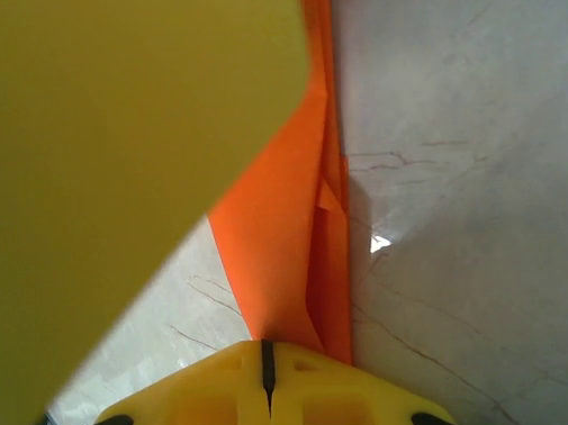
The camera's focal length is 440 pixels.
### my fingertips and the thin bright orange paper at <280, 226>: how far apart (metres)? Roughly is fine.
About 0.03 m from the thin bright orange paper at <280, 226>.

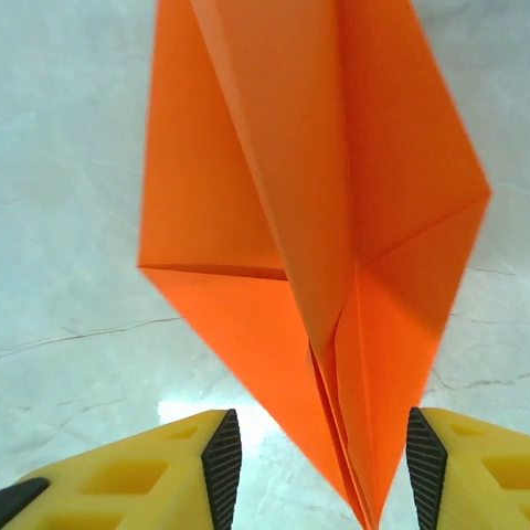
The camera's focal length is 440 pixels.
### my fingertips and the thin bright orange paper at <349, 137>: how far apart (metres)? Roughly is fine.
About 0.08 m from the thin bright orange paper at <349, 137>.

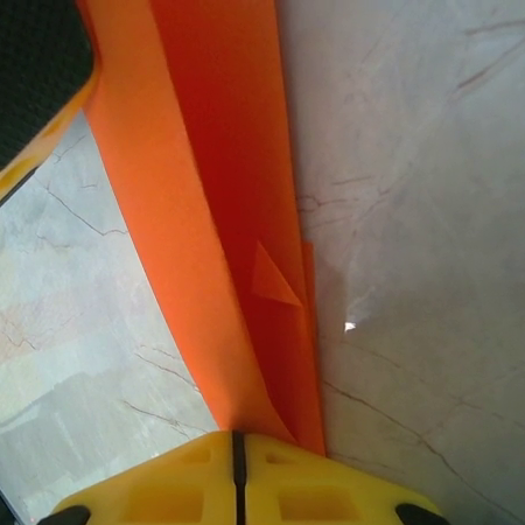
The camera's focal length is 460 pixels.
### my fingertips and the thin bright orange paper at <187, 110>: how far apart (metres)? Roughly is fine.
About 0.07 m from the thin bright orange paper at <187, 110>.

